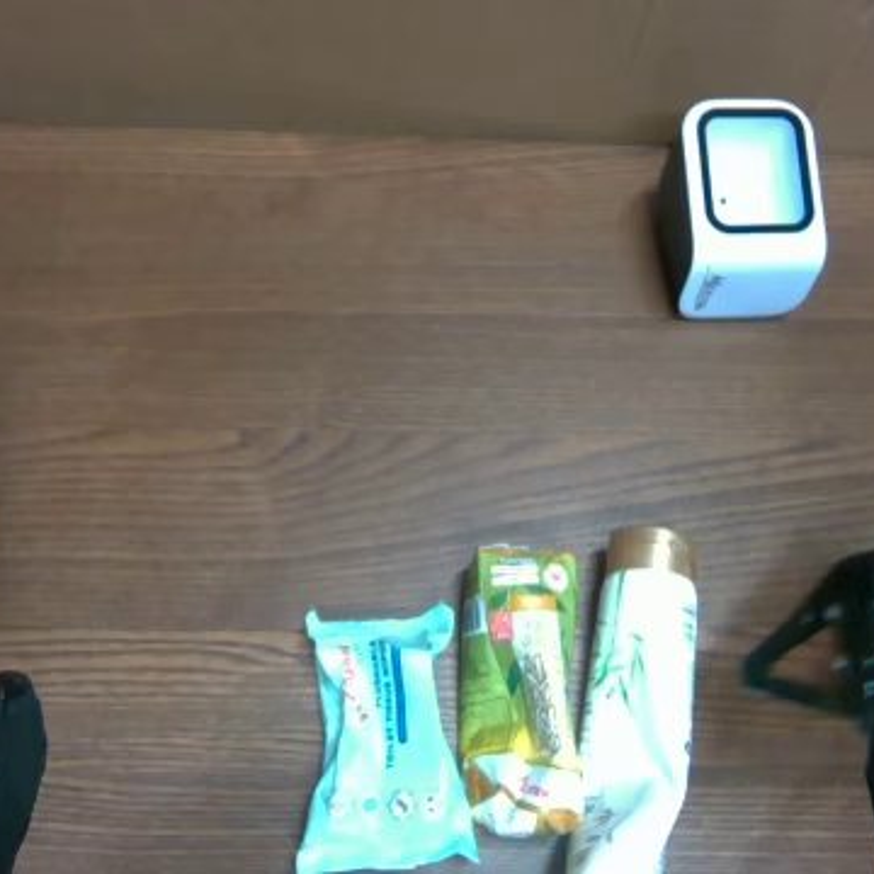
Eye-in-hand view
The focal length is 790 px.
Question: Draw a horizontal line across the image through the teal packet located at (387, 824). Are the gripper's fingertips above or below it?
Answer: Above

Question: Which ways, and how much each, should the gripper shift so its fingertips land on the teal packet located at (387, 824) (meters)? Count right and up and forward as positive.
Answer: (-0.026, -0.250, 0.179)

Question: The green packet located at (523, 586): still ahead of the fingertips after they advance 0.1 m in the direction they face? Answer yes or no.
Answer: Yes

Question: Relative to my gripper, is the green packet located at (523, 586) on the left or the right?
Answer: right

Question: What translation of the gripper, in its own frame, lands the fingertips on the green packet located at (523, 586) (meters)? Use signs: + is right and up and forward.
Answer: (0.040, -0.169, 0.254)

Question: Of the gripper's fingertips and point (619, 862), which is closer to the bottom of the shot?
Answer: Point (619, 862)

